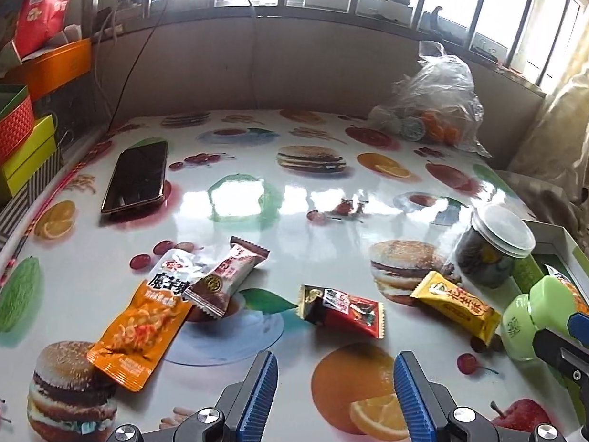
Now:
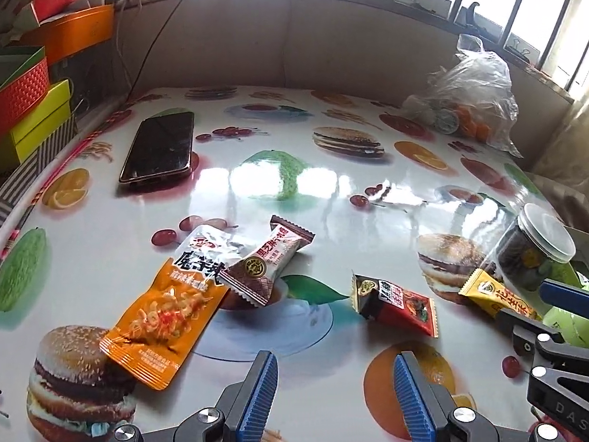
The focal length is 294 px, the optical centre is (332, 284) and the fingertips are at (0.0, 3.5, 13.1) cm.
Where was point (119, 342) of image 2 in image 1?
[102, 353]
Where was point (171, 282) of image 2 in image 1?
[145, 301]
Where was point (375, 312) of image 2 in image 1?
[322, 318]
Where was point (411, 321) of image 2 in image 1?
[355, 325]
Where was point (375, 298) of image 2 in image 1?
[320, 305]
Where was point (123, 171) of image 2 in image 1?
[105, 202]
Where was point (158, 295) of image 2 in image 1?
[135, 312]
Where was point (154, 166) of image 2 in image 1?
[132, 196]
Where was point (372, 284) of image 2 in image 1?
[318, 293]
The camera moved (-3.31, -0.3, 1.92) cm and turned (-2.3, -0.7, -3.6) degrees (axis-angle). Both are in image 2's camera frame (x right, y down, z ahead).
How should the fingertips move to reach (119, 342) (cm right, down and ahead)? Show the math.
In image 1: (102, 353)
Lens distortion: too large to triangulate
Estimated depth ~ 13.7 cm
Right of the camera ~ -12.6 cm
Down from the camera ~ 3.4 cm
Offset = (right, down, depth) - fingertips = (-12.6, 3.4, 13.7) - (0.0, 3.5, 13.1) = (-12.6, -0.1, 0.6) cm
Would closing now pinch that exact spot? no
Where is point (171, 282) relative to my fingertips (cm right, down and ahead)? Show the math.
In image 1: (145, 301)
Lens distortion: too large to triangulate
Estimated depth ~ 17.0 cm
Right of the camera ~ -10.5 cm
Down from the camera ~ -0.1 cm
Offset = (right, down, depth) - fingertips = (-10.5, -0.1, 17.0) - (0.0, 3.5, 13.1) = (-10.5, -3.6, 3.9) cm
Would closing now pinch that exact spot? no
